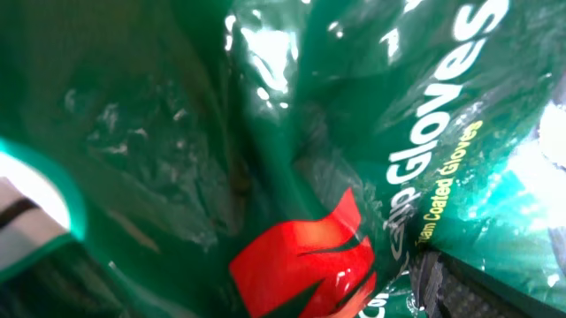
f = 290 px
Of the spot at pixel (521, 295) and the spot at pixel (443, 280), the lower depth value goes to the spot at pixel (521, 295).
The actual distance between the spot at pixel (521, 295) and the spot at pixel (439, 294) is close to 1.0 in.
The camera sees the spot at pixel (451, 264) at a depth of 3.2 in.
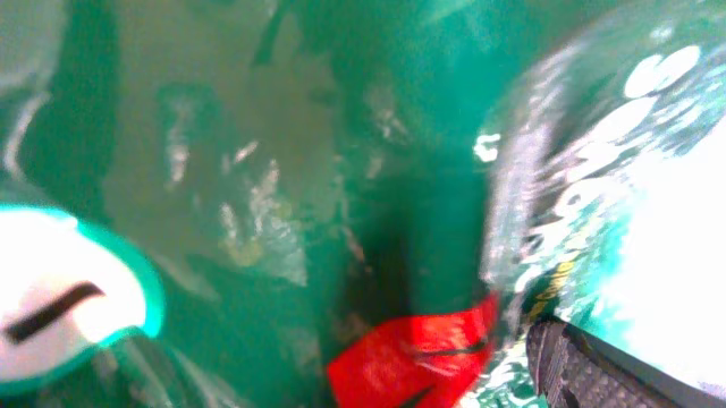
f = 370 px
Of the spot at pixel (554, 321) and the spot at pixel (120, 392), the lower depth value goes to the spot at pixel (120, 392).
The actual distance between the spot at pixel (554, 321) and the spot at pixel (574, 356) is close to 0.5 in.
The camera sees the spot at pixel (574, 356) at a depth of 3.2 in.
